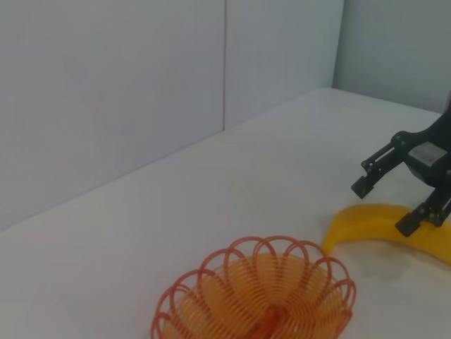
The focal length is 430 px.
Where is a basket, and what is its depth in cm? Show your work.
Location: (257, 295)
Edges: (170, 287), (355, 287)
Size in the image = 355 - 170 = 185 px
Actual size ~ 14.6 cm
Distance = focal length * actual size / size in the image = 430 * 14.6 / 185 = 33.9 cm
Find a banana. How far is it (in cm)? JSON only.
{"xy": [384, 229], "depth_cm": 46.7}
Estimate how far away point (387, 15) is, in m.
0.86
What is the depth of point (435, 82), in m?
0.84
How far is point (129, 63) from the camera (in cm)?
53.7
